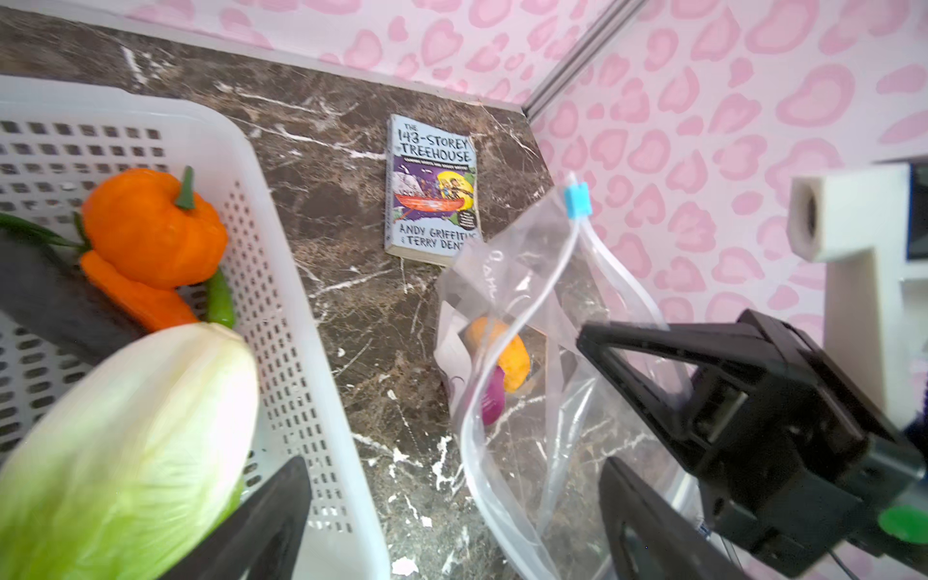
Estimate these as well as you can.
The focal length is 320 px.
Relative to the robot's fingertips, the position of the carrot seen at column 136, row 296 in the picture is higher.
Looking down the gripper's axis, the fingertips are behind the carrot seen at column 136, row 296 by 14.2 centimetres.
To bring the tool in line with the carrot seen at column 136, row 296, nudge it left.
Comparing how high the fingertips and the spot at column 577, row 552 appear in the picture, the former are higher.
